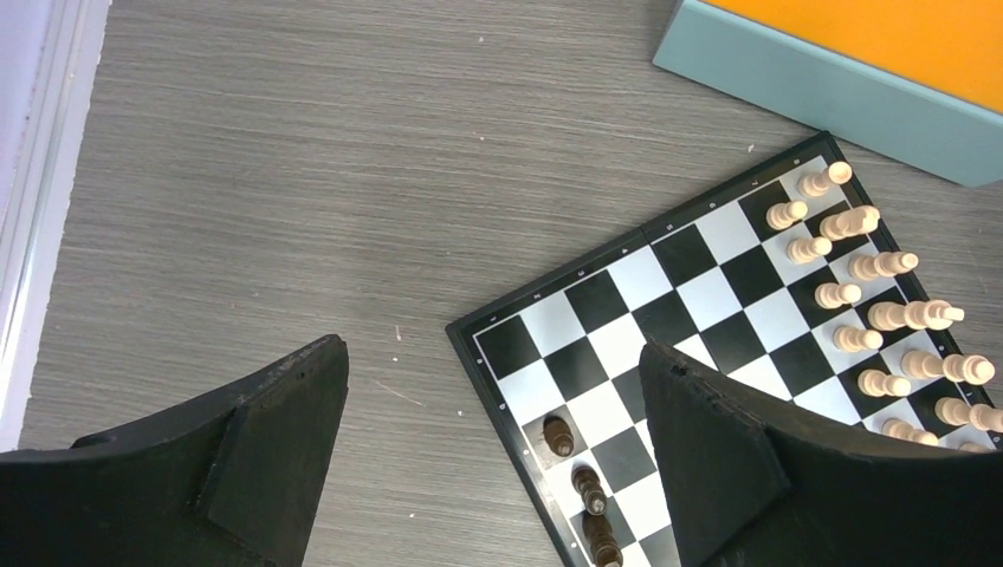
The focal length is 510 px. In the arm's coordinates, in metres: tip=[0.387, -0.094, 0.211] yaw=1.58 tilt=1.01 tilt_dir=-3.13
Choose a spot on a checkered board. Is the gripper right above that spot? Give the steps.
Checkered board: at (694, 286)
Going straight down, the gripper lands at: (496, 354)
Offset right in the image: about 0.126 m
Offset up in the image: about 0.043 m
Image right, in the arm's axes = (cos(yaw), sin(yaw)) = (cos(1.58), sin(1.58)) = (-0.009, 1.000)
Image up, in the arm's axes = (-sin(yaw), cos(yaw)) = (-1.000, -0.009)
Move = offset right * image right + offset up * image up = 0.126 * (-0.009, 1.000) + 0.043 * (-1.000, -0.009) = (-0.044, 0.126) m
Goal = tip + move = (0.387, -0.094) + (-0.044, 0.126) = (0.343, 0.032) m
Length of the move = sqrt((-0.044)^2 + 0.126^2) = 0.133 m
Lined up (within 0.02 m)? 0.133 >= 0.02, so no
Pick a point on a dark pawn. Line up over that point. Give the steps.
Dark pawn: at (583, 478)
Going straight down, the gripper lands at: (496, 354)
Offset right in the image: about 0.051 m
Offset up in the image: about -0.073 m
Image right, in the arm's axes = (cos(yaw), sin(yaw)) = (cos(1.58), sin(1.58)) = (-0.009, 1.000)
Image up, in the arm's axes = (-sin(yaw), cos(yaw)) = (-1.000, -0.009)
Move = offset right * image right + offset up * image up = 0.051 * (-0.009, 1.000) + (-0.073) * (-1.000, -0.009) = (0.073, 0.052) m
Goal = tip + move = (0.387, -0.094) + (0.073, 0.052) = (0.460, -0.042) m
Length of the move = sqrt(0.073^2 + 0.052^2) = 0.090 m
Lined up before the move (within 0.02 m)? 0.090 >= 0.02, so no
